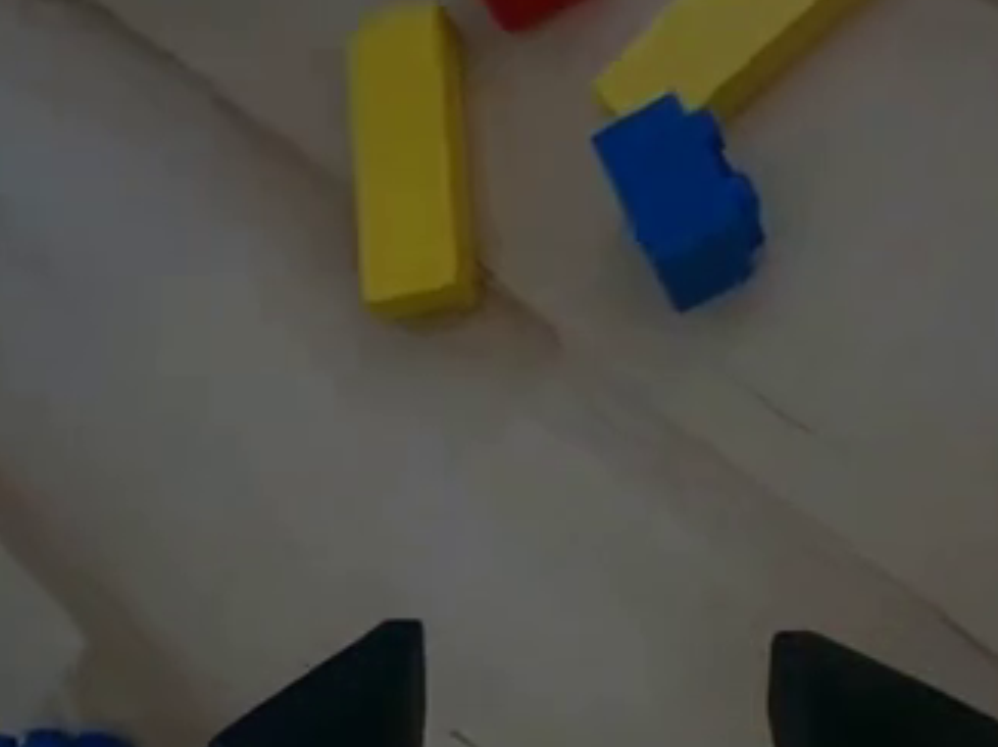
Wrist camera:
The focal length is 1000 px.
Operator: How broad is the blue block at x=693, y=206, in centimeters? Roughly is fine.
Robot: The blue block at x=693, y=206: about 2 centimeters.
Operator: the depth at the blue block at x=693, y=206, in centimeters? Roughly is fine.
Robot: Roughly 19 centimeters from the viewpoint.
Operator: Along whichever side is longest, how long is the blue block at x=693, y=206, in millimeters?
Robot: Somewhere around 42 millimeters.
